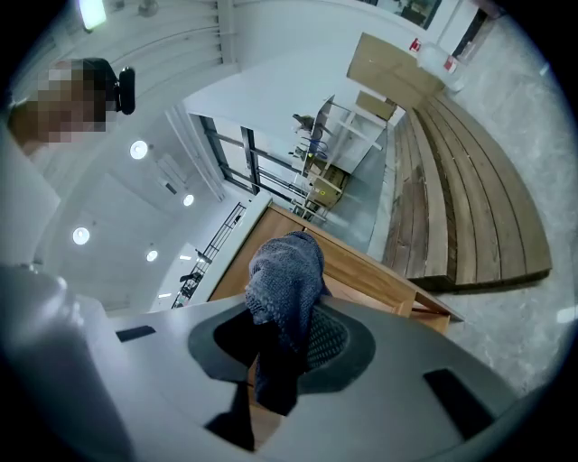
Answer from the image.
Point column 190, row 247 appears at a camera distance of 5.44 m.
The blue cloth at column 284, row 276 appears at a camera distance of 0.07 m.
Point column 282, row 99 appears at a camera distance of 1.70 m.
